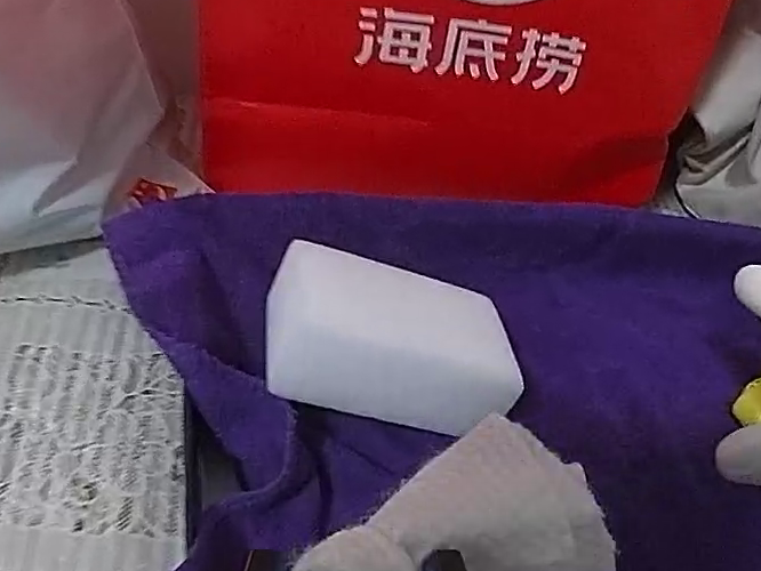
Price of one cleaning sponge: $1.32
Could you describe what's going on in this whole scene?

A white, sponge-like block rests on a rumpled purple cloth, with a piece of soft white material in front of it. Behind the cloth stands a red bag printed with white Chinese characters, with pale bags on either side. A white lacy surface shows at the left, and a bit of something yellow peeks in at the right edge.

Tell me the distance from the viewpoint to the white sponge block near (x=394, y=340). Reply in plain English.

It's 22.3cm away.

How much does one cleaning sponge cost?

It costs $1.32.

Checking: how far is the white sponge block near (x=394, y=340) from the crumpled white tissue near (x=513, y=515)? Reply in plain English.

Approximately 9.6cm.

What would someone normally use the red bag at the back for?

It is normally used for carrying things, such as food or shopping.

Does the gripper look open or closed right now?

It looks open, with two dark tips set apart at the bottom edge.

